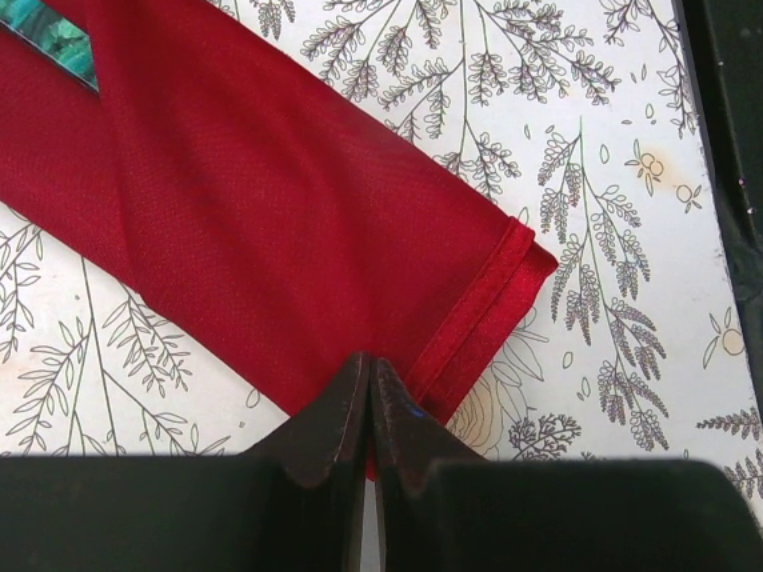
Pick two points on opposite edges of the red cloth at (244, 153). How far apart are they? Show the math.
Physical span: about 8.2 cm
Edge pixels: (144, 295), (303, 71)
Apparent span = sqrt((303 - 144)^2 + (295 - 71)^2) = 275 px
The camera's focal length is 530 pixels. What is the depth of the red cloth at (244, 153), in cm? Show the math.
Depth = focal length * physical span / apparent span = 530 * 8.2 / 275 = 15.8 cm
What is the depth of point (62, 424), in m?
0.15
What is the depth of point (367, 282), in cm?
14.8
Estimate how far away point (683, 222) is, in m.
0.17
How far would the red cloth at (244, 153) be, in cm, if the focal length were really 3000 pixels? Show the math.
Depth = focal length * physical span / apparent span = 3000 * 8.2 / 275 = 89.5 cm
